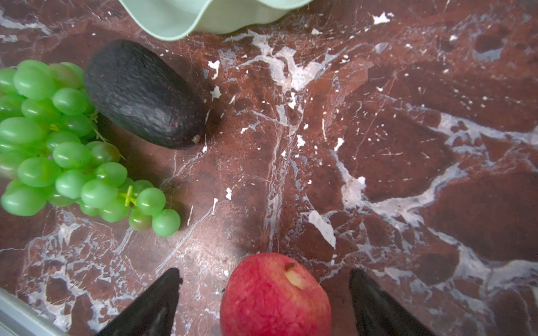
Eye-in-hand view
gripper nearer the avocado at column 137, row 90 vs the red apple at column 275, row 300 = red apple
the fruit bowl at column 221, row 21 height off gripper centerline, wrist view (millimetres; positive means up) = 110
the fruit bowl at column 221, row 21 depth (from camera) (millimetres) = 115
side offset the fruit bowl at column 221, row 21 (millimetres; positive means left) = 23
